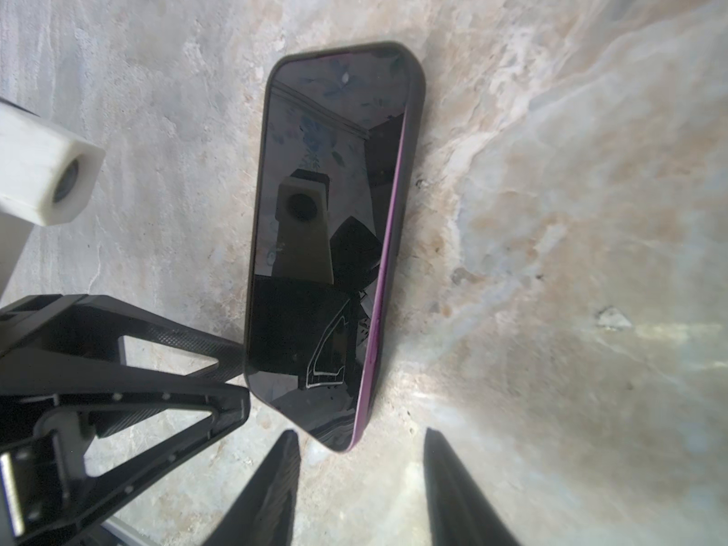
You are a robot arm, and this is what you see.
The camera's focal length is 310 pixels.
Is the spot at (494, 520) further away from the camera than the spot at (580, 244)?

No

Is the spot at (114, 123) further away from the camera than the spot at (541, 248)?

Yes

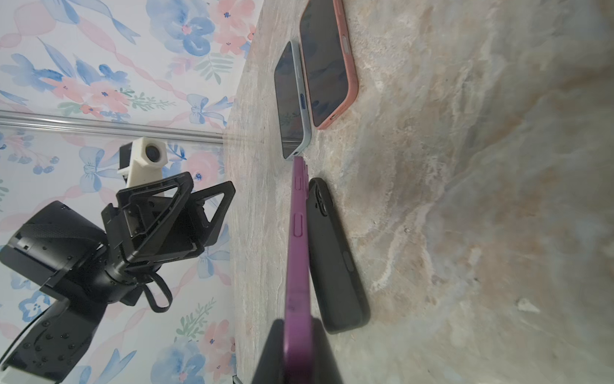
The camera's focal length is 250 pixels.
Is the spot at (55, 350) further away from the camera than the spot at (473, 50)?

Yes

Is the spot at (366, 148) further away from the camera than the spot at (419, 266)?

Yes

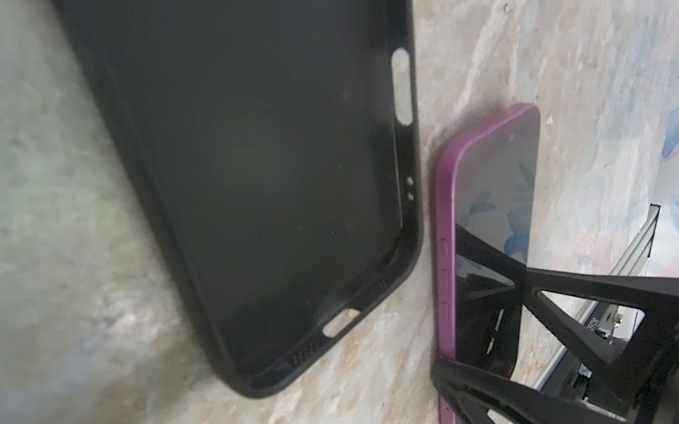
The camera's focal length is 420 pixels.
Is the spot at (645, 74) further away from the camera than the spot at (444, 91)?

Yes

Is the spot at (18, 306) further away from the camera than the spot at (442, 412)?

No

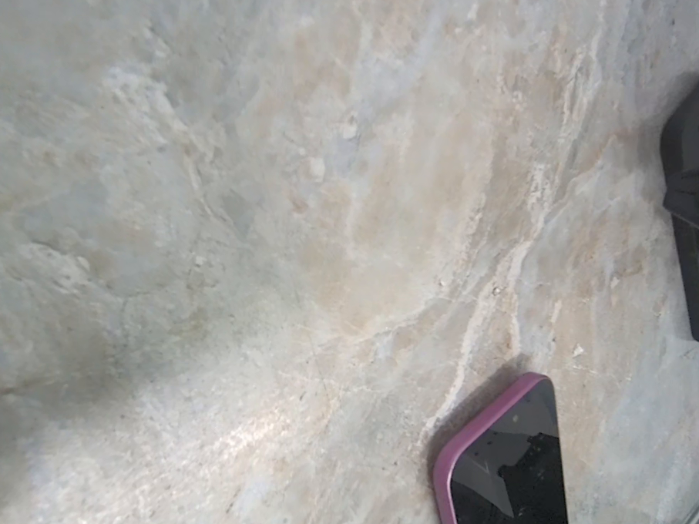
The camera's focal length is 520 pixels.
Is the spot at (199, 300) further away from the camera than the spot at (366, 173)?

No

Is the spot at (301, 101) further away from the camera than the spot at (5, 102)?

Yes

